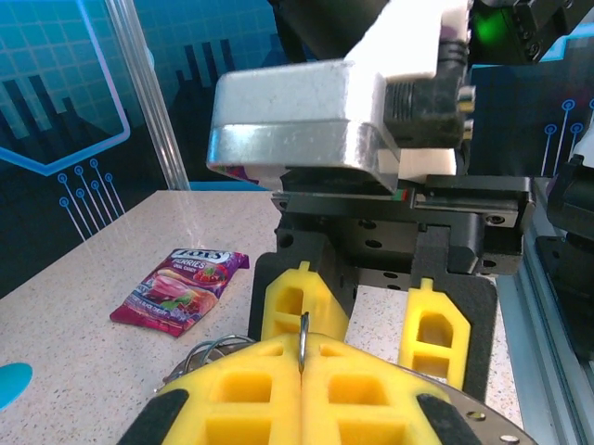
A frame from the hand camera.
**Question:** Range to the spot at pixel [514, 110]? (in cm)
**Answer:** roughly 60cm

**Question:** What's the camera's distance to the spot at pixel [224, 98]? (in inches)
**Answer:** roughly 3in

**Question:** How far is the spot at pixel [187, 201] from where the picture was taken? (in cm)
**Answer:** roughly 79cm

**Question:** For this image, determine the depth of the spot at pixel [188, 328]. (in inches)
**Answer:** roughly 17in

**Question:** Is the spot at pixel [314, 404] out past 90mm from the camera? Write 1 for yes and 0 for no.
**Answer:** 0

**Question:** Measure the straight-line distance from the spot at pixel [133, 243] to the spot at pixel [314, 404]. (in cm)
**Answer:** roughly 66cm

